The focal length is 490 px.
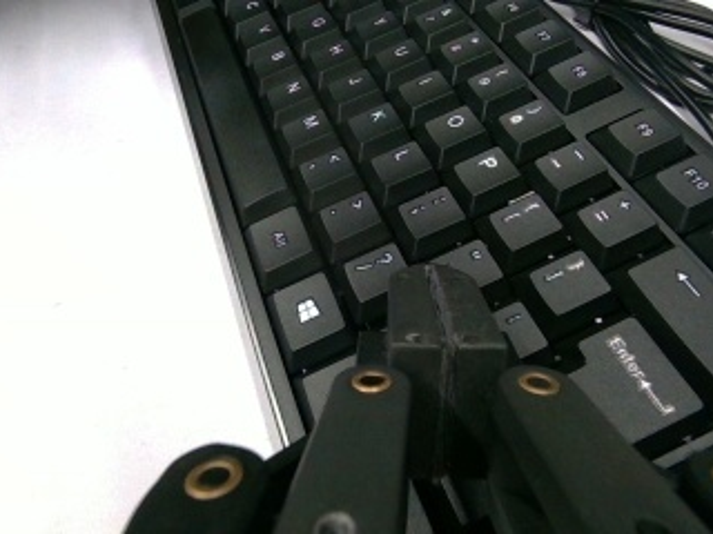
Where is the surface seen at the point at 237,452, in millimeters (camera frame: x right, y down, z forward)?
(-15, 23, 60)

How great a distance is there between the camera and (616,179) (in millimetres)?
122

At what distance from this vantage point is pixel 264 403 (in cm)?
12.7

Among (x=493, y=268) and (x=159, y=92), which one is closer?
(x=493, y=268)

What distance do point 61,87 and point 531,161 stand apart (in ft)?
0.678

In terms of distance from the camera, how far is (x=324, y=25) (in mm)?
177

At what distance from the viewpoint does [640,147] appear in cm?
12.0

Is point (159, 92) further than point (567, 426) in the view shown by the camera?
Yes

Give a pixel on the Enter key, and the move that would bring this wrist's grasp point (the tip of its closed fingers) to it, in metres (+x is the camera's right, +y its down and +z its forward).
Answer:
(636, 372), offset (0.043, 0.015, -0.016)

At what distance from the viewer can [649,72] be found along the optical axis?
157mm

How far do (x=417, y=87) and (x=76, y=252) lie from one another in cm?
12.6

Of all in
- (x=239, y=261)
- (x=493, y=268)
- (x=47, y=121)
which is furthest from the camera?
(x=47, y=121)

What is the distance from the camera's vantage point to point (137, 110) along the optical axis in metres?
0.202

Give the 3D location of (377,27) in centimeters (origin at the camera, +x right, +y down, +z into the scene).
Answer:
(0.7, -8.4, 16.9)

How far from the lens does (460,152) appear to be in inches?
5.34

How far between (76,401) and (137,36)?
0.570ft

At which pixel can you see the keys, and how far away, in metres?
[484,167], 0.129 metres

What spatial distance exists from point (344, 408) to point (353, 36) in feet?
0.493

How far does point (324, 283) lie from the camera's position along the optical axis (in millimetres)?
123
